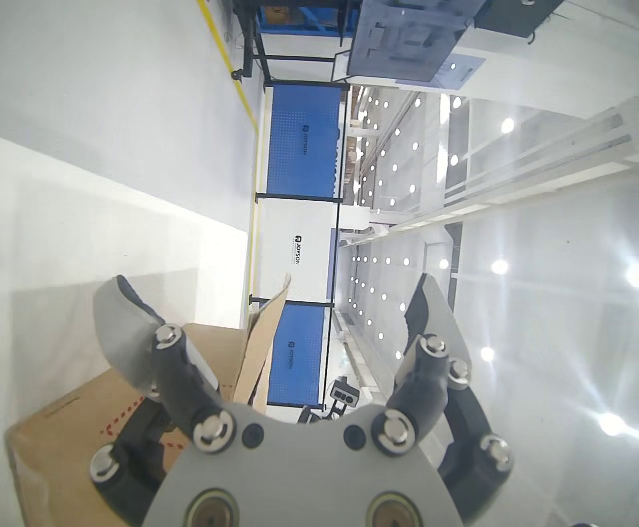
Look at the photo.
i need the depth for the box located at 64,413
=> 0.18 m
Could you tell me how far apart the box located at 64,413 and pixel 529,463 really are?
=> 5.76 m
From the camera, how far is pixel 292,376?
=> 3.27 m
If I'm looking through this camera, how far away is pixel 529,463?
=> 3.36 m
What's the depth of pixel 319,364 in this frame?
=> 3.24 m
